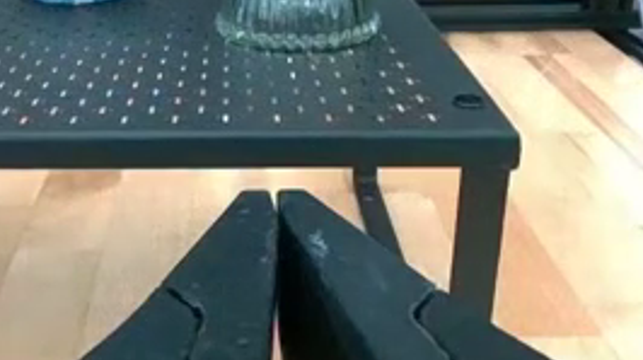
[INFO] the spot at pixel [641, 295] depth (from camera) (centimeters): 42.5
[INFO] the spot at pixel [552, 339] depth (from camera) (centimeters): 39.1
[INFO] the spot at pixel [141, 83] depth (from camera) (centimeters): 27.6
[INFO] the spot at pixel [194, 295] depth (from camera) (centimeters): 7.4
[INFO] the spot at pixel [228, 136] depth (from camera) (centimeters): 24.4
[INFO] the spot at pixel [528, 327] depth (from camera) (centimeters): 39.6
